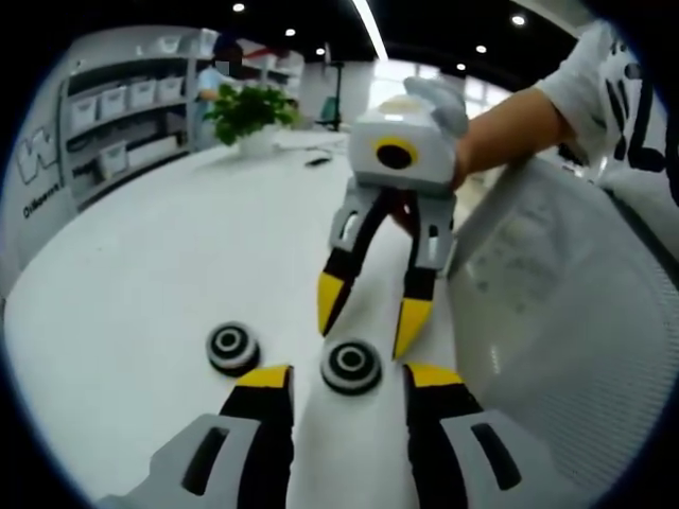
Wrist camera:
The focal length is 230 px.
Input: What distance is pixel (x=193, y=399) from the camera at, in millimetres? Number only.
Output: 116
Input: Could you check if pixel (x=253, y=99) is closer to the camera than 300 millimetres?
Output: no
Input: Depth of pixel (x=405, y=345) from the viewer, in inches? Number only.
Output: 5.9
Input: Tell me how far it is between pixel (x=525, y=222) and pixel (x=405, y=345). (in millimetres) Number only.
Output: 204
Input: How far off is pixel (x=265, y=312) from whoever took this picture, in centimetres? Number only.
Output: 19.7
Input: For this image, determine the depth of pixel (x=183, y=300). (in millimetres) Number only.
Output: 192
